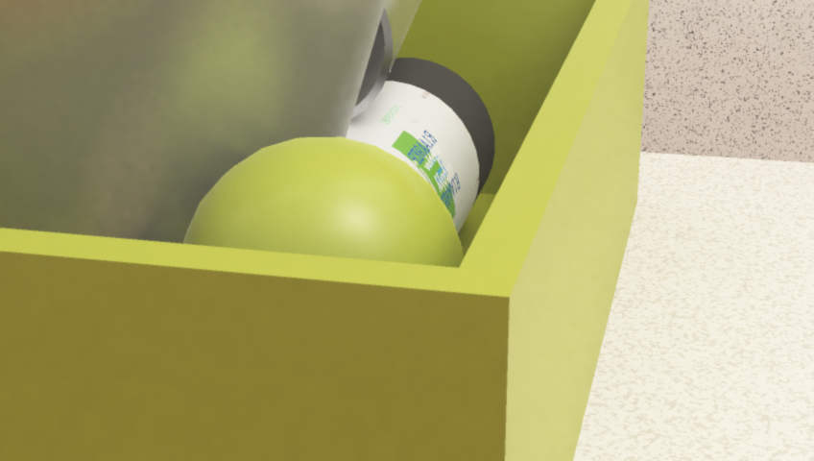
Prompt: Range to the point at (386, 276) (m)?
Response: 0.318 meters

Prompt: The point at (313, 350) is how far from the point at (99, 306) (m)?
Response: 0.049 meters

Prompt: Where along the depth axis is the point at (296, 90), counting from the camera (m)?
Response: 0.418 meters

Prompt: How far back from the point at (59, 353) is the point at (616, 277) along the optical axis (m)?
Response: 0.280 meters

Prompt: At what distance from the camera does the point at (99, 306) appear (m)?
Response: 0.330 meters

